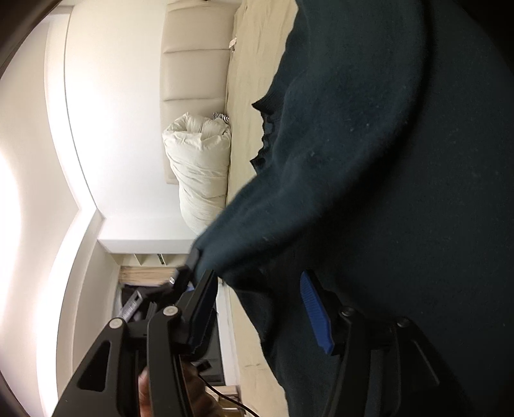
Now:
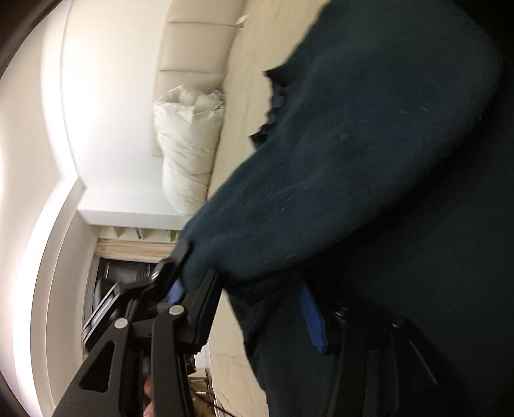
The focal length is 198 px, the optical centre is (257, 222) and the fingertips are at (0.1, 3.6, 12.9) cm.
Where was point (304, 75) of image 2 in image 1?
[282, 104]
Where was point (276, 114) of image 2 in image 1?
[267, 139]
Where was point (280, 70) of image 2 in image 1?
[264, 101]
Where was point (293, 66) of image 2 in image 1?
[274, 96]
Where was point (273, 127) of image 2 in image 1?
[267, 151]
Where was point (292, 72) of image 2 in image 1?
[274, 101]
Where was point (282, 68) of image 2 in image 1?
[265, 99]
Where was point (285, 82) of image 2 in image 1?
[270, 110]
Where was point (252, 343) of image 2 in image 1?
[268, 343]
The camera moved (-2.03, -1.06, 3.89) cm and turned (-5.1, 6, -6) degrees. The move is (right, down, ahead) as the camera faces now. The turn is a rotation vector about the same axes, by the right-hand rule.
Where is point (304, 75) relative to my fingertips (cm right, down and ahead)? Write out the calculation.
Same point in image 1: (282, 104)
Lens distortion: too large to triangulate
Estimated depth ≈ 14.6 cm
Right of the camera ≈ 4.4 cm
Down from the camera ≈ -14.1 cm
From the fingertips = (right, down, depth) - fingertips = (4.4, -14.1, 14.6) - (0.1, 3.6, 12.9) = (4.3, -17.7, 1.7) cm
Would closing now pinch that exact spot? no
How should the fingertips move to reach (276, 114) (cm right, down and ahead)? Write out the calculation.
Same point in image 1: (267, 139)
Lens distortion: large, but it mostly cancels out here
Without the rotation = (267, 139) rotated by (5.1, -6, 6) degrees = (256, 118)
Shift in x = 256 - 276 = -20 px
Pixels from centre = 256 - 257 = -1 px
Depth = (focal length * move right - pixels from centre * move ahead) / shift = (198 * (-2.03) - (-1) * 3.89) / (-20) = (-401.94 - (-3.89)) / (-20) = -398.05 / (-20) = 19.9 cm
Right of the camera ≈ 2.1 cm
Down from the camera ≈ -12.3 cm
From the fingertips = (right, down, depth) - fingertips = (2.1, -12.3, 19.9) - (0.1, 3.6, 12.9) = (2.0, -15.9, 7.0) cm
Would closing now pinch that exact spot? no
